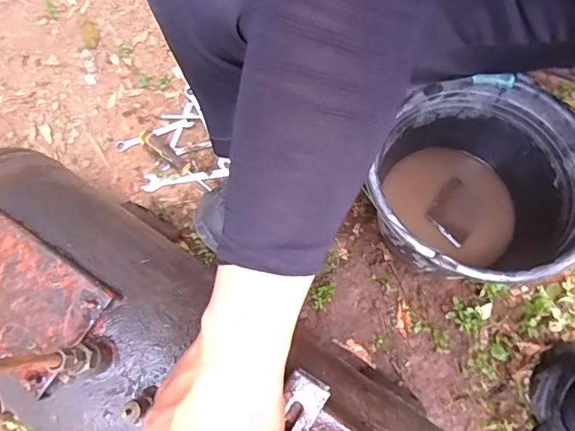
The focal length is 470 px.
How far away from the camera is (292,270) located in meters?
0.261

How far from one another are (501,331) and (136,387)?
1.743ft

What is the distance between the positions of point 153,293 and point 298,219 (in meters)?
0.247

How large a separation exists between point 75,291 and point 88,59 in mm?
564

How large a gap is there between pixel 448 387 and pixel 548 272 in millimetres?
256

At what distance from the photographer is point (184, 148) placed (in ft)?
2.583

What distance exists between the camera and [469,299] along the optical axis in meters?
0.704

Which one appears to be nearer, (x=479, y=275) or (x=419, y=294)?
(x=479, y=275)

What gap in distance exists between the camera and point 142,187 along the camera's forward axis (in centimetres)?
76.6

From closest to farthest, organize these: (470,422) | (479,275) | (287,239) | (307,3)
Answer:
(307,3) < (287,239) < (479,275) < (470,422)

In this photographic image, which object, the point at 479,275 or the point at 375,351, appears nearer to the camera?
the point at 479,275

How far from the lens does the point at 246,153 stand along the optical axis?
10.10 inches

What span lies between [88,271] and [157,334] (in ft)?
0.294

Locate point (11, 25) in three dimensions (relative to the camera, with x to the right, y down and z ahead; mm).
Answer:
(-495, -342, 835)

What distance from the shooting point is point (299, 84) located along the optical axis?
234 millimetres

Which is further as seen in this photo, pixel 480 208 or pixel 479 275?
pixel 480 208

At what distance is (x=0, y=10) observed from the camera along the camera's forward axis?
840 millimetres

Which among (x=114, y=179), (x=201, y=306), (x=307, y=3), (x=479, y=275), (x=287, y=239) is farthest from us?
(x=114, y=179)

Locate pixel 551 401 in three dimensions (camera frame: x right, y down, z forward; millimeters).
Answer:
(357, 251, 629)

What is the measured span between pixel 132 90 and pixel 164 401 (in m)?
0.652

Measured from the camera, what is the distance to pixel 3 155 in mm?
511

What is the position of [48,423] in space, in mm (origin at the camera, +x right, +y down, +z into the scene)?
(-217, 189, 422)

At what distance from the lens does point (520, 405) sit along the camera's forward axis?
2.163 ft
